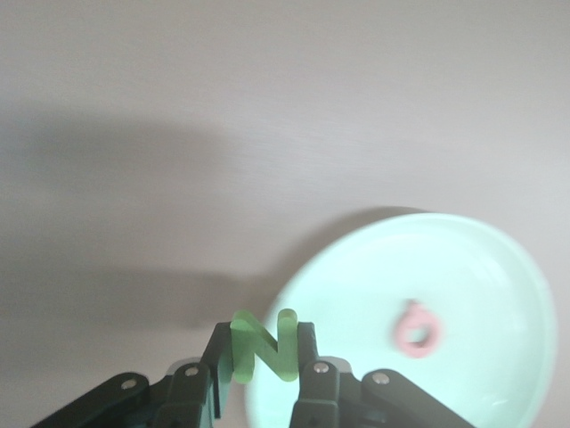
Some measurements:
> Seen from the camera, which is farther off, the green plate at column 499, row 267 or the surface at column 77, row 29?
green plate at column 499, row 267
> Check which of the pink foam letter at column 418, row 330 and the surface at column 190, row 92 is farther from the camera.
pink foam letter at column 418, row 330
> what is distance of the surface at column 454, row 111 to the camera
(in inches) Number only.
8.4
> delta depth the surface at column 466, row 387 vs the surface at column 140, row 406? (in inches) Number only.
5.3
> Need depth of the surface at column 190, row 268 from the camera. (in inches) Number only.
7.6
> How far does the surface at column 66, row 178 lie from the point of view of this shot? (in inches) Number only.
6.9
